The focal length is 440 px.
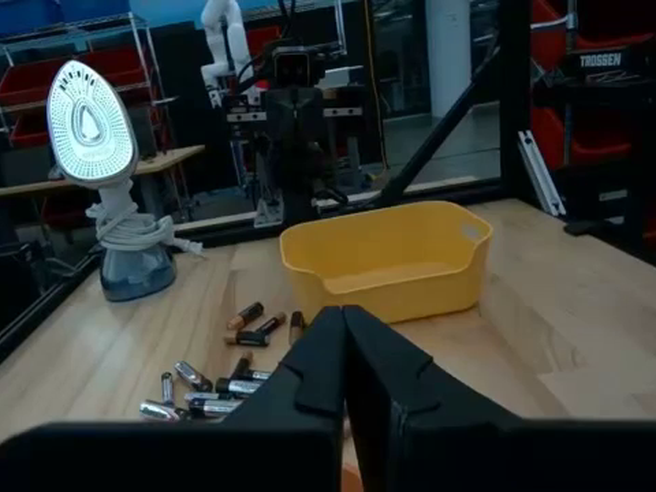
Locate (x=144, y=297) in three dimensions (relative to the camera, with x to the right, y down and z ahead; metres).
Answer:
(-0.252, 0.070, 0.588)

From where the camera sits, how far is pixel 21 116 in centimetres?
328.5

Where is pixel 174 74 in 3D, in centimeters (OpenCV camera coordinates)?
(-122.8, -136.7, 344.5)

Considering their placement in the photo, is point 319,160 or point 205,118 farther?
point 205,118

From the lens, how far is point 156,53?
341.0 centimetres

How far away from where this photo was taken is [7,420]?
375 millimetres

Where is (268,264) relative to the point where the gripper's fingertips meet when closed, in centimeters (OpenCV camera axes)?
(-8.9, 0.7, 53.1)

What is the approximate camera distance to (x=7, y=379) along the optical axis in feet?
1.44

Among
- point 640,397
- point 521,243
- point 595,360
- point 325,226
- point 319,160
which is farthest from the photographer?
point 319,160

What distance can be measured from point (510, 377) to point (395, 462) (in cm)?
32.4

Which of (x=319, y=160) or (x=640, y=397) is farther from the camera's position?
(x=319, y=160)

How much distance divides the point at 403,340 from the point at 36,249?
9.086ft

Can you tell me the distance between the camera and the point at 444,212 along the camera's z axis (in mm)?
529

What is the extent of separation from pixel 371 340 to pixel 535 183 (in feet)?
2.34

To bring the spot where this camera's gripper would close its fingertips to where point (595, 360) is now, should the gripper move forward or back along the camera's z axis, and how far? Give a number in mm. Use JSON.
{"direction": "forward", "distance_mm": 251}

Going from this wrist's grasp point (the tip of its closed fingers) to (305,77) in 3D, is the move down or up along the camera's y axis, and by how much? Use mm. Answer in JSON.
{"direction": "up", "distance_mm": 237}

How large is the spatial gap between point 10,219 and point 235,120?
3166mm

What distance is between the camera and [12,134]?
321.5 cm

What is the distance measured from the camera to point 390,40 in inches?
160.77

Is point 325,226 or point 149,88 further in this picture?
point 149,88

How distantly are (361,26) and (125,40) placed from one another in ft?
6.52

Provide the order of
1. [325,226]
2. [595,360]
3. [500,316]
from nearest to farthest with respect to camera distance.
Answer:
[595,360] < [500,316] < [325,226]

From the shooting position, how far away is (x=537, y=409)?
12.56 inches

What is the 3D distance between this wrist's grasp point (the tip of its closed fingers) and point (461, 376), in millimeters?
285

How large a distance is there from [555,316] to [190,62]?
11.913 ft

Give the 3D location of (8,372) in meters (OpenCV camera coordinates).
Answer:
(-0.347, 0.138, 0.451)

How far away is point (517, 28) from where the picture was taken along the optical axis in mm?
673
